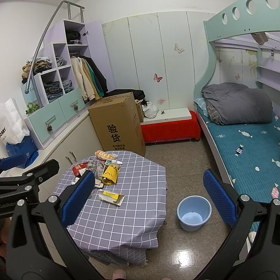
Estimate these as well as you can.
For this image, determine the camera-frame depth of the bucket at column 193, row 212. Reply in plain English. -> The bucket at column 193, row 212 sits 0.939 m from the camera.
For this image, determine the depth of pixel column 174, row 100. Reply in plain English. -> Pixel column 174, row 100 sits 1.835 m from the camera.
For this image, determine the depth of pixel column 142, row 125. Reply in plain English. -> Pixel column 142, row 125 sits 1.729 m from the camera.
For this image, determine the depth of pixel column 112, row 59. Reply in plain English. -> Pixel column 112, row 59 sits 1.600 m from the camera.
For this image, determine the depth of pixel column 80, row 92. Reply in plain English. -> Pixel column 80, row 92 sits 1.329 m from the camera.
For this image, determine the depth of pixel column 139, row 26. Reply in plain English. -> Pixel column 139, row 26 sits 1.284 m from the camera.
